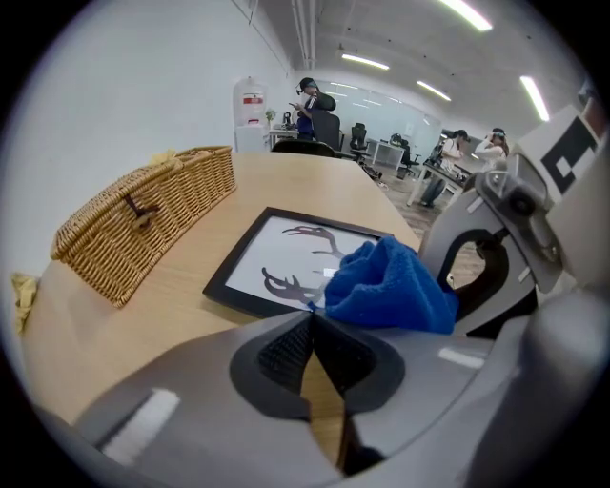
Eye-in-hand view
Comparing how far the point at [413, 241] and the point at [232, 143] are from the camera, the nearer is the point at [413, 241].
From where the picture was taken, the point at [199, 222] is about eight inches away.
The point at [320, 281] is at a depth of six inches.
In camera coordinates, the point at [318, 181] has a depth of fourteen inches.
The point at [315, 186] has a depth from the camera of thirteen inches.
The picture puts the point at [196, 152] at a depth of nine inches.
